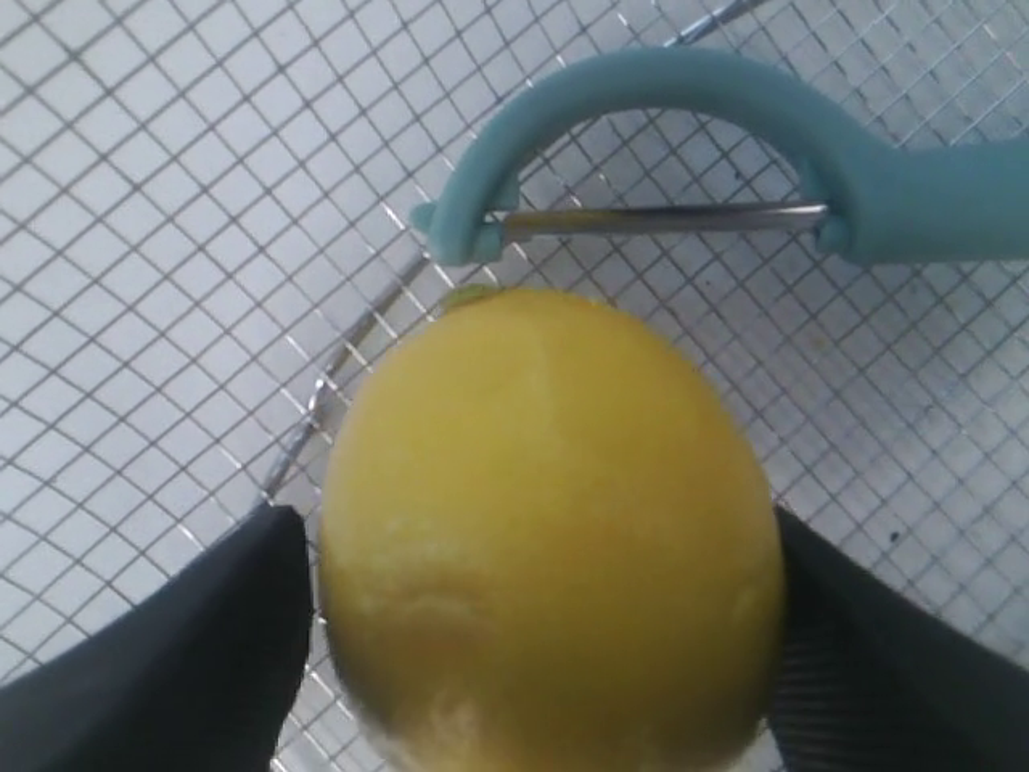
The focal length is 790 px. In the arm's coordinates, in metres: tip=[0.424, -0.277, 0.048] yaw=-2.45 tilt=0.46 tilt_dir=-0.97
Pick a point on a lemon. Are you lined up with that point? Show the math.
Lemon: pixel (547, 533)
Where the gripper would land: (522, 561)
Offset right in the picture: about 0.001 m
Offset up in the picture: about 0.008 m
Picture right, in the arm's axes = (cos(yaw), sin(yaw)) = (cos(-2.45), sin(-2.45)) = (-0.770, -0.638)
Picture up, in the arm's axes = (-sin(yaw), cos(yaw)) = (0.638, -0.770)
Move = offset right * picture right + offset up * picture up = 0.001 * (-0.770, -0.638) + 0.008 * (0.638, -0.770) = (0.004, -0.007) m
New position = tip + move = (0.424, -0.277) + (0.004, -0.007) = (0.428, -0.284) m
Length of the move = sqrt(0.004^2 + (-0.007)^2) = 0.008 m
Lined up (within 0.02 m)? 0.008 < 0.02, so yes
